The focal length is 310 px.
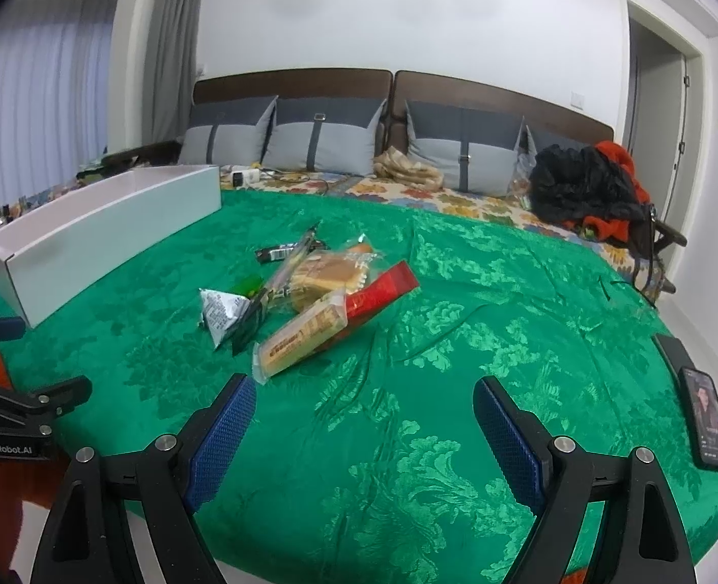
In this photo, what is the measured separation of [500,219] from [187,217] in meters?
0.95

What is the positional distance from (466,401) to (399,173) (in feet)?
4.05

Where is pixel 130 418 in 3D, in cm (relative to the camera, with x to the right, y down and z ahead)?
(-18.5, 10.2, 18.9)

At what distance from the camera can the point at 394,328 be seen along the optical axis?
32.5 centimetres

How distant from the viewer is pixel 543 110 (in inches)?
48.11

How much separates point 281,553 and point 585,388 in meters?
0.31

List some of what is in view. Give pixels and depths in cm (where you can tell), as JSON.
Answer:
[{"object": "cracker pack", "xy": [315, 333], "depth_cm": 23.6}, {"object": "phone", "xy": [704, 424]}]

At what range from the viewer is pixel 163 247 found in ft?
1.50

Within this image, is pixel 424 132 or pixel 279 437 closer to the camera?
pixel 279 437

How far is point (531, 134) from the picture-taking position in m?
1.24

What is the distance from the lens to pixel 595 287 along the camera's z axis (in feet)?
1.51

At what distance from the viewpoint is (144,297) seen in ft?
1.09

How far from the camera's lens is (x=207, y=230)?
20.74 inches

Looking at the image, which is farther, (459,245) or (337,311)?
(459,245)

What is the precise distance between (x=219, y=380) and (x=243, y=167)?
132.9 centimetres

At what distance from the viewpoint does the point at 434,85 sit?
1314mm

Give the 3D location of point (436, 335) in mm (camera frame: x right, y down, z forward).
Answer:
(81, 46, 319)
